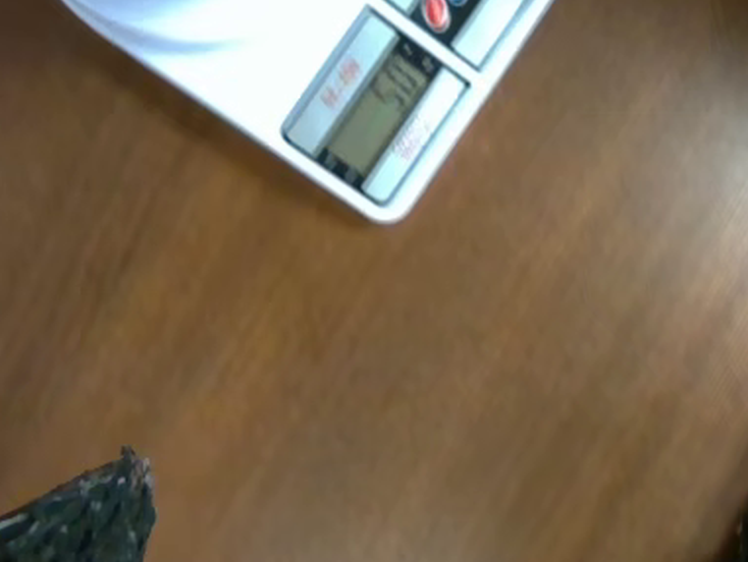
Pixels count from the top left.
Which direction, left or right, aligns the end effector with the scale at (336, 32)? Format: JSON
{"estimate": "left"}
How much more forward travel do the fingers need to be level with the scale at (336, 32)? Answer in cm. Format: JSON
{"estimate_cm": 21.8}
